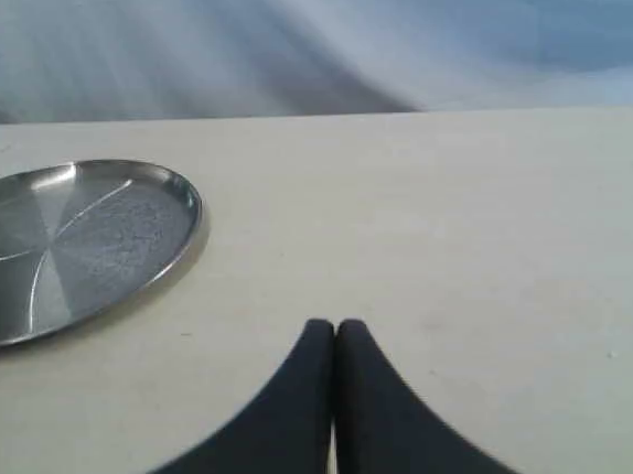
Operator: Is pixel <544, 97> nearer to the point the photo was taken from than pixel <269, 428>? Reply YES or NO.
Robot: NO
Operator: Locate the tray with one point.
Robot: <35, 239>
